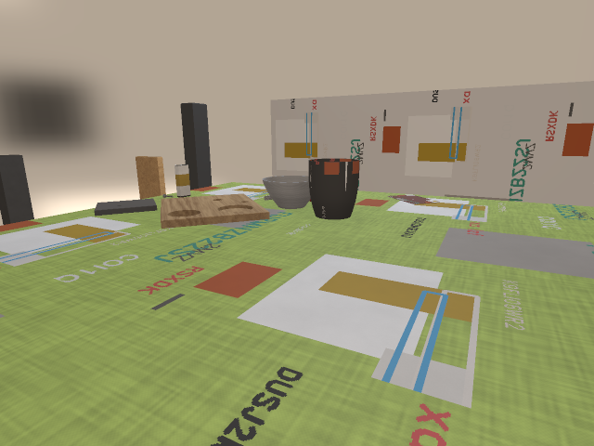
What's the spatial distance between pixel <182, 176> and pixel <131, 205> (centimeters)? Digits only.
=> 13.8
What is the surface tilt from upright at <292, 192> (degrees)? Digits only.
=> 27
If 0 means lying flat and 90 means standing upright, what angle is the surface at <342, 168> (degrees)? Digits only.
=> 90
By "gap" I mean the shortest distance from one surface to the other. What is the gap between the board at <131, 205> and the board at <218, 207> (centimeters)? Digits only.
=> 0.6
